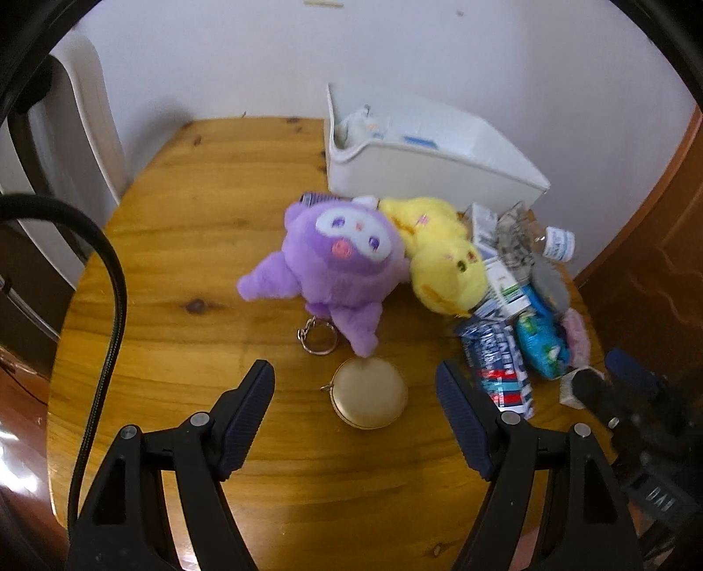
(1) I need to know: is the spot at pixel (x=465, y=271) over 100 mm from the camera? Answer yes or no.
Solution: Yes
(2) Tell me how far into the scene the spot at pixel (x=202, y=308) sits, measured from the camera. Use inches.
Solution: Looks like 7.9 in.
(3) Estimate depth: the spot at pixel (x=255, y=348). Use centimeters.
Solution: Looks like 19.5 cm.
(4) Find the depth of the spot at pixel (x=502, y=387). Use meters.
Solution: 0.181 m or so.
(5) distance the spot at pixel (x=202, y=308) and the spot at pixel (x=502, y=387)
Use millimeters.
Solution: About 254 mm.
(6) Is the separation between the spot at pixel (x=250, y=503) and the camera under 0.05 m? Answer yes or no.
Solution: No
